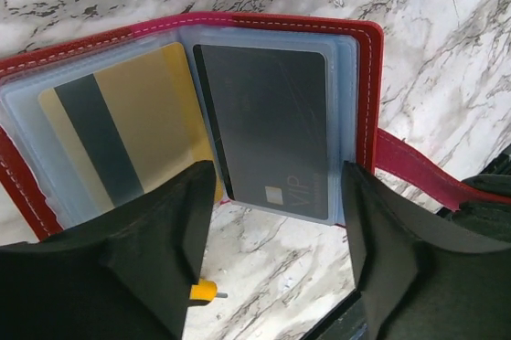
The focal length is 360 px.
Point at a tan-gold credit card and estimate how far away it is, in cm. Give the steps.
Position in the image: (127, 121)
Edge pixels: (67, 153), (199, 105)
Span in pixels = sqrt((199 - 67)^2 + (153 - 105)^2) = 140 px
Real span ≈ 5.4 cm
Distance from the camera = focal length * real span / span in pixels = 360 * 5.4 / 140 = 13.9 cm
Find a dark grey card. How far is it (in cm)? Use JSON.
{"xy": [265, 95], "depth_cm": 14.1}
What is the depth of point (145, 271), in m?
0.08
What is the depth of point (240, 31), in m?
0.14
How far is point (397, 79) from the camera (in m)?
0.25
